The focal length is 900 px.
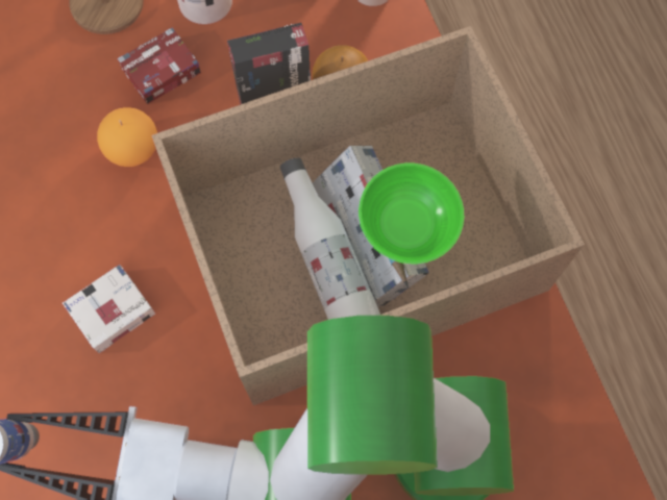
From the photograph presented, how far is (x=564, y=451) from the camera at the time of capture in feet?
3.511

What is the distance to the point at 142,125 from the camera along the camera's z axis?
3.758ft

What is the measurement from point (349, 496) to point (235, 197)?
1.449 feet

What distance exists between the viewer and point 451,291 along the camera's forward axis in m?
0.960

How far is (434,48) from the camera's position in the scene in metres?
1.070

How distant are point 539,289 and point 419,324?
0.446 m

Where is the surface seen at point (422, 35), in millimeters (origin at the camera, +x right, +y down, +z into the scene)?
(126, -303, 1265)

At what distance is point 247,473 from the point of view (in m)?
0.886

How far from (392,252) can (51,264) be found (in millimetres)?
449

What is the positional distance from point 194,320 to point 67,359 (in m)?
0.162

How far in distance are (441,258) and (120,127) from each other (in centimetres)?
44.2

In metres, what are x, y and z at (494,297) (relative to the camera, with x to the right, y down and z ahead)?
(0.189, 0.056, 1.050)

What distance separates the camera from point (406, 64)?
3.544ft

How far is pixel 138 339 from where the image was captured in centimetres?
111.7

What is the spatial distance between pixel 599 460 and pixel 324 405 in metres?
0.523

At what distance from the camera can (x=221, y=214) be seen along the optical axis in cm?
117.0

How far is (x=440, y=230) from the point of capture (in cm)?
103.2

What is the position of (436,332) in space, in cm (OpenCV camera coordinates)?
(12.7, 10.3, 110.9)
